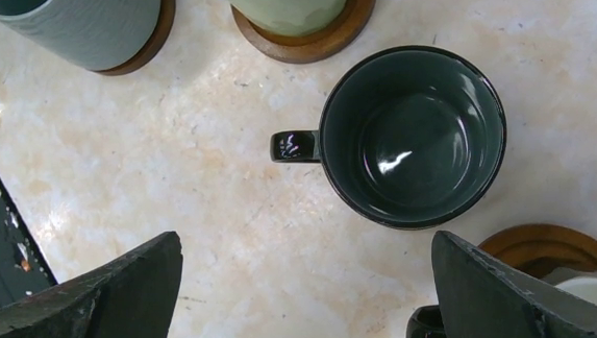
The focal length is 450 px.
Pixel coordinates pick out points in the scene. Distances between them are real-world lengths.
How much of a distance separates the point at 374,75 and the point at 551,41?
139 mm

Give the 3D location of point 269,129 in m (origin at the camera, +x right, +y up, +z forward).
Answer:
(-0.022, 0.029, 0.341)

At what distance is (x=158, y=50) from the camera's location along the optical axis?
1.214 ft

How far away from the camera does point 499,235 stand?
0.286 m

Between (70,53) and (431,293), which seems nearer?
(431,293)

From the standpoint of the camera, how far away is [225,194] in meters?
0.348

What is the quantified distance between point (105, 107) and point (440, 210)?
289 mm

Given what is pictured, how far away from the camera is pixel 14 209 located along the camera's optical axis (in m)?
0.404

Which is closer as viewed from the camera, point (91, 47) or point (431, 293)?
point (431, 293)

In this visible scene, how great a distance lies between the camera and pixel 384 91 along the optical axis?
267 millimetres

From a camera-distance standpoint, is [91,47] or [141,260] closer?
[141,260]

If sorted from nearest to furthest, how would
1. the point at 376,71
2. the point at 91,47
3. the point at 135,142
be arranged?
1. the point at 376,71
2. the point at 91,47
3. the point at 135,142

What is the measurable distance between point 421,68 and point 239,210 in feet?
0.573

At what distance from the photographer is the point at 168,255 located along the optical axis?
13.3 centimetres

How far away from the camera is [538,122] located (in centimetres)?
28.9

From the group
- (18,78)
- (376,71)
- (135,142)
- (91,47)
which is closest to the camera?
(376,71)

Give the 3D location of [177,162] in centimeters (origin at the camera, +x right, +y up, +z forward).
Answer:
(-9.5, 0.5, 36.1)

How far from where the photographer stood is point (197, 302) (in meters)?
0.350

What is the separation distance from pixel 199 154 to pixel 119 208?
8.4 centimetres

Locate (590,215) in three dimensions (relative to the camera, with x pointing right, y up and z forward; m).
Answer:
(0.187, -0.030, 0.278)

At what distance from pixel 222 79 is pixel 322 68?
0.080 metres

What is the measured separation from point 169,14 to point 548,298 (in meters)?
0.349

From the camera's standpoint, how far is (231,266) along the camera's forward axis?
344mm
